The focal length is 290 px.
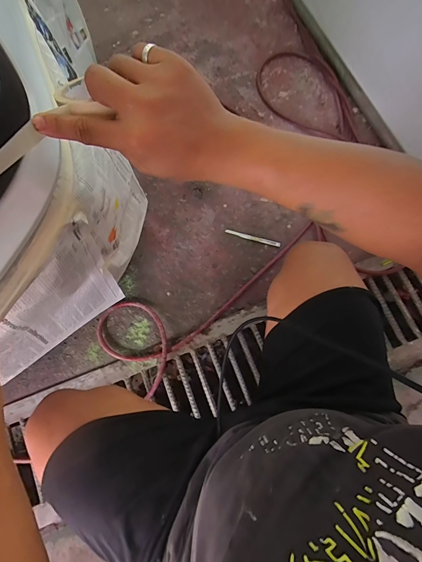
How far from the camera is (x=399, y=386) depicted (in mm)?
755

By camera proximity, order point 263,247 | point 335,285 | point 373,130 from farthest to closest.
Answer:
point 373,130 > point 263,247 > point 335,285

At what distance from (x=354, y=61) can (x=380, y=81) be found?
185mm

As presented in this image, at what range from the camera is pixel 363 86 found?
991mm

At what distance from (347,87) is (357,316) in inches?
36.06

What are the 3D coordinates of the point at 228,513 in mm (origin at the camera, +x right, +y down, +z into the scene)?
(18, 241, 304)

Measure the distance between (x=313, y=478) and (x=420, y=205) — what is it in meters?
0.27

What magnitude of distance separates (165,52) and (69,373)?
2.520 ft

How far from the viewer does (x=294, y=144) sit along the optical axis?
26.5 cm

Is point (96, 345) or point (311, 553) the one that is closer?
point (311, 553)

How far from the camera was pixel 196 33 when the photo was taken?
3.782 feet

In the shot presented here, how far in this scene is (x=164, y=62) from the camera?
0.792 feet

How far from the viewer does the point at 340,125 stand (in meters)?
0.97

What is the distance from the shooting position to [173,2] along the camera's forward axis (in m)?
1.22

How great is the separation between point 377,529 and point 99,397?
42.1 centimetres

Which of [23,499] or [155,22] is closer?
[23,499]

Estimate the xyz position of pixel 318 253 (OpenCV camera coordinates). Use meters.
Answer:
(0.185, -0.047, 0.502)

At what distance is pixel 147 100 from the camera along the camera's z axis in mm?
233

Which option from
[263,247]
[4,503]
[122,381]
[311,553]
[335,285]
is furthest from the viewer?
[263,247]

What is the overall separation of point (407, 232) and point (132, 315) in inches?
27.41

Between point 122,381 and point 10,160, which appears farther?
point 122,381

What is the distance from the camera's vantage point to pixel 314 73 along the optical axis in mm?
1061

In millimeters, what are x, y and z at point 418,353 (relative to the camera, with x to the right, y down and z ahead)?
(551, 194, 779)
